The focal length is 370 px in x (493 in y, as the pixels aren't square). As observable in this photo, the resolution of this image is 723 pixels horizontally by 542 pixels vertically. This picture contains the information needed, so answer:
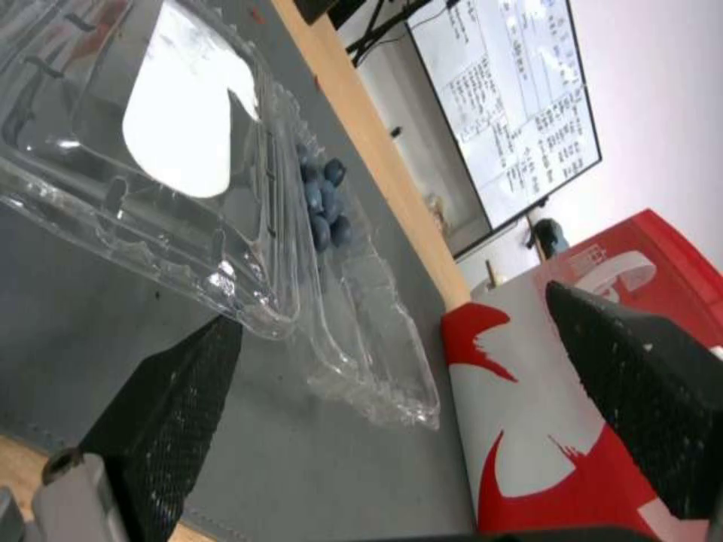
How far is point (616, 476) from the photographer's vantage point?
33.4 centimetres

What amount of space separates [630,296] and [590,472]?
0.15 metres

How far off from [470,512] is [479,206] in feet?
10.18

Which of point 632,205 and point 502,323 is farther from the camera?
point 632,205

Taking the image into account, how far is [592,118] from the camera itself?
103.07 inches

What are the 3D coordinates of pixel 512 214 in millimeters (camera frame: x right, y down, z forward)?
(1245, -368, 3014)

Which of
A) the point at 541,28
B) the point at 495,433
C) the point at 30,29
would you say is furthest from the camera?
the point at 541,28

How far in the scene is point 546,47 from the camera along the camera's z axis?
235.9cm

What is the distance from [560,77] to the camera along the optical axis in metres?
2.46

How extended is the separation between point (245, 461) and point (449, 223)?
3400 mm

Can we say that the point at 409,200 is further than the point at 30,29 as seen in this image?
Yes

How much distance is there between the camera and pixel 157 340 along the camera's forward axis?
0.15 m

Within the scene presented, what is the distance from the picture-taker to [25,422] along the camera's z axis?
0.10 meters

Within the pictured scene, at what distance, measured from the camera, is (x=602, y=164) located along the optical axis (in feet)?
9.29

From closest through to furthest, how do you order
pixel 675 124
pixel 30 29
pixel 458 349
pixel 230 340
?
pixel 230 340, pixel 30 29, pixel 458 349, pixel 675 124

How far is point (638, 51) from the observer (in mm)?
2444

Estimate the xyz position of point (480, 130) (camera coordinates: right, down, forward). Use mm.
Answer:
(854, -769, 2616)

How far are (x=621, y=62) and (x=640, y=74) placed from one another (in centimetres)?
17.3

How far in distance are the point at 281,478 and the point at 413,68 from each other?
9.086 feet

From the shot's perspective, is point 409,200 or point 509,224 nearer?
point 409,200

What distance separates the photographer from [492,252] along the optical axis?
3173mm

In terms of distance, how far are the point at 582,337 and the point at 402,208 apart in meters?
0.52

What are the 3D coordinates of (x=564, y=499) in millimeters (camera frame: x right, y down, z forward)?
(198, 165, 353)
